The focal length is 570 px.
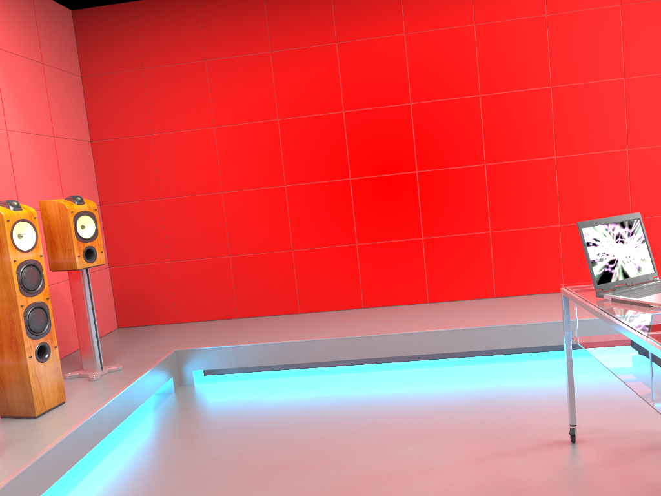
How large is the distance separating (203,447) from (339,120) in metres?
2.52

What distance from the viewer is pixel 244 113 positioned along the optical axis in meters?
4.34

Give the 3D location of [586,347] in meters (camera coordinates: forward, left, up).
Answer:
(2.24, -1.00, -0.39)

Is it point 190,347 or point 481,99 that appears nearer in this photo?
point 190,347

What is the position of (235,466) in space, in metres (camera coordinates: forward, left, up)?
(2.58, 0.43, -0.99)

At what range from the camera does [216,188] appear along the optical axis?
14.5 feet

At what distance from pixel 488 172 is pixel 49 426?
3231mm

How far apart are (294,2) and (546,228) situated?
249cm

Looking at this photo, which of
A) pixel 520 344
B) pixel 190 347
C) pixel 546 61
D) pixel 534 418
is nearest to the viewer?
pixel 534 418

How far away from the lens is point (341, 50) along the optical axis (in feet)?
13.8

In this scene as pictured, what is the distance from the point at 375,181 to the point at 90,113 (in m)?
2.29

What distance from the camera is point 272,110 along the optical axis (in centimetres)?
432

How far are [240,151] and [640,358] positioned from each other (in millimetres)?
3150

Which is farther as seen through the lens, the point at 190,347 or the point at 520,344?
the point at 190,347

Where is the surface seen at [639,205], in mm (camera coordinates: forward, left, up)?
(4130, -2228, 310)

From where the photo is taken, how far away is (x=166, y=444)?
2.90m

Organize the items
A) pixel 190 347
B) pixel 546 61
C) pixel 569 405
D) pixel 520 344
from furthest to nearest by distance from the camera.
pixel 546 61
pixel 190 347
pixel 520 344
pixel 569 405

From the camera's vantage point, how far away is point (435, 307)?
4.20 m

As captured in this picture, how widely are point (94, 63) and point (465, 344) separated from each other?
3.45 metres

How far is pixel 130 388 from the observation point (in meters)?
3.12

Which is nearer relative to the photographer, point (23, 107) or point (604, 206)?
point (23, 107)

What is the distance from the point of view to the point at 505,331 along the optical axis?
3535 millimetres

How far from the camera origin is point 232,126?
4.36 m
